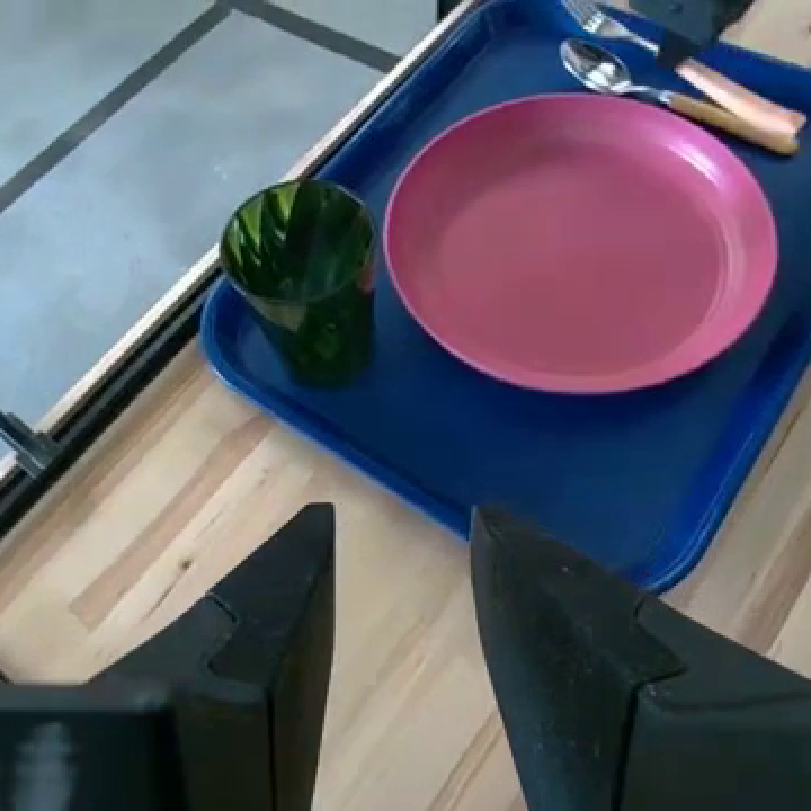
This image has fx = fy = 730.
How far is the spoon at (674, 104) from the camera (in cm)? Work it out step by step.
True size ≈ 18.6 cm
Edge pixels: (562, 54), (783, 154)
Size in pixels = sqrt((783 - 562)^2 + (154 - 54)^2) = 243 px
Distance from the camera = focal length * true size / size in pixels = 730 * 18.6 / 243 = 55.9 cm
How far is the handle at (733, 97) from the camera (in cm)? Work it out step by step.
True size ≈ 9.9 cm
Edge pixels: (679, 70), (798, 129)
Size in pixels = sqrt((798 - 679)^2 + (129 - 70)^2) = 133 px
Distance from the camera = focal length * true size / size in pixels = 730 * 9.9 / 133 = 54.3 cm
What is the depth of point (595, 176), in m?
0.539
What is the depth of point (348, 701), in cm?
40.5
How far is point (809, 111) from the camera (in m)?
0.549
